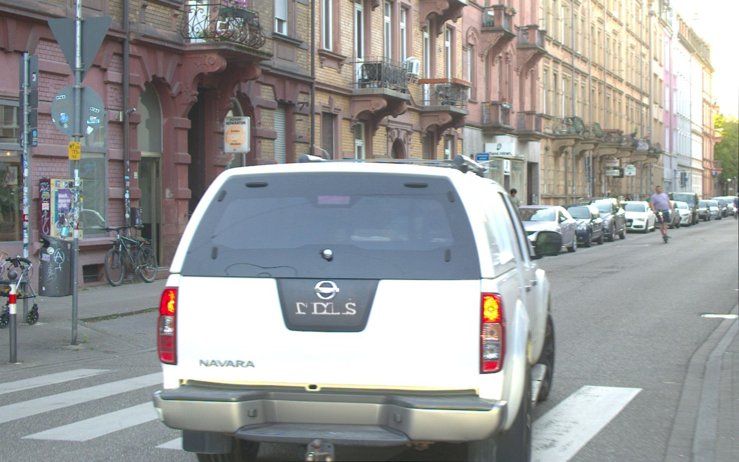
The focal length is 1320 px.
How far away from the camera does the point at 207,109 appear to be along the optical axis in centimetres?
2768

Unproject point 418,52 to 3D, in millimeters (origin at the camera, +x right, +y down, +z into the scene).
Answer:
(1597, -5350, 40920)

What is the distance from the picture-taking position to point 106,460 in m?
7.86

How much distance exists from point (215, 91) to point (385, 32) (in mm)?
10841

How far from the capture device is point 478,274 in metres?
6.07

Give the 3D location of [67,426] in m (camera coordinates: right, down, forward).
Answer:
(-2.04, 1.36, 8.99)

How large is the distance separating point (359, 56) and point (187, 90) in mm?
10370

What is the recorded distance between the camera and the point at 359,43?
3551 centimetres

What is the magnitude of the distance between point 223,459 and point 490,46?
4275cm

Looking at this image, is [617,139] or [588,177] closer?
[588,177]

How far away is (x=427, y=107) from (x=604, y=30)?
35677mm

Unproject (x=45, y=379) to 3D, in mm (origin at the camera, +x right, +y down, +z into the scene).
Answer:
(-2936, 1386, 12057)

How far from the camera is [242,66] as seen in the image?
27.6 meters

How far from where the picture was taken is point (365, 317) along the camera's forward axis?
6183 millimetres

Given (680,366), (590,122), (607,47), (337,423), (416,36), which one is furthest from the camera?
(607,47)

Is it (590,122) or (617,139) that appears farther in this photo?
(617,139)

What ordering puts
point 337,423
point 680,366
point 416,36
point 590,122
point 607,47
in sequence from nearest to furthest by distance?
point 337,423 < point 680,366 < point 416,36 < point 590,122 < point 607,47

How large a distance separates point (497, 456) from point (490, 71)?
42.8 meters

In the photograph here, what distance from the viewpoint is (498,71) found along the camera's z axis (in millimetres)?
50516

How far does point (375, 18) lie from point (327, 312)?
31.5 metres

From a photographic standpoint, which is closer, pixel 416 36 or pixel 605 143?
pixel 416 36

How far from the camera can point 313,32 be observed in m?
32.4

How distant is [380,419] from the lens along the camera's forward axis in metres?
6.15
